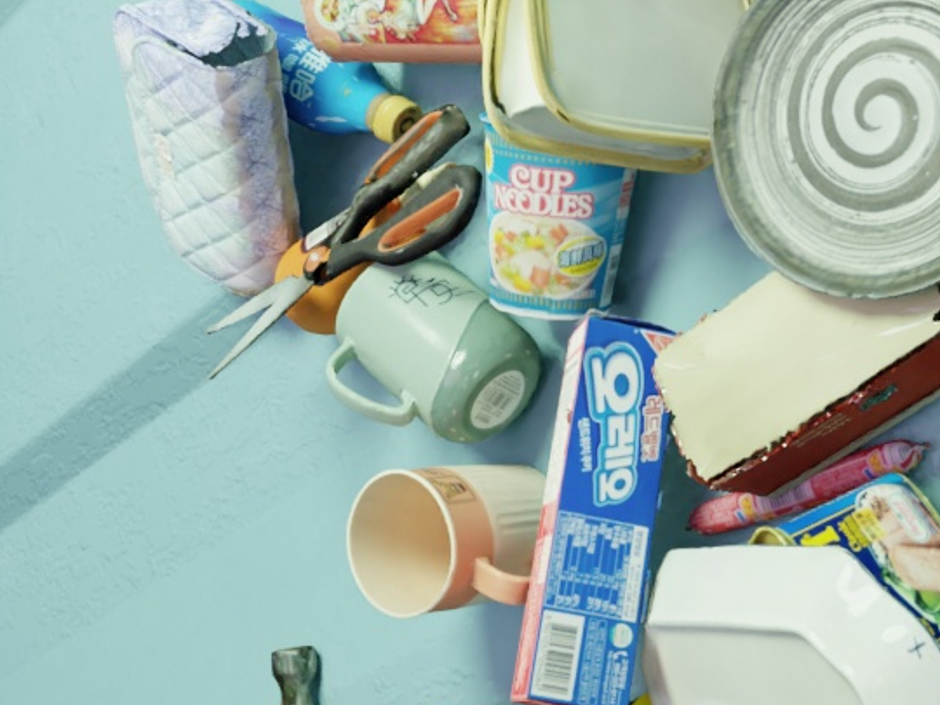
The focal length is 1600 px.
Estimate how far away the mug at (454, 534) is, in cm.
92.0
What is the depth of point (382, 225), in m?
0.993
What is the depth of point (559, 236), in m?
0.866
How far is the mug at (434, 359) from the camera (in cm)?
95.7
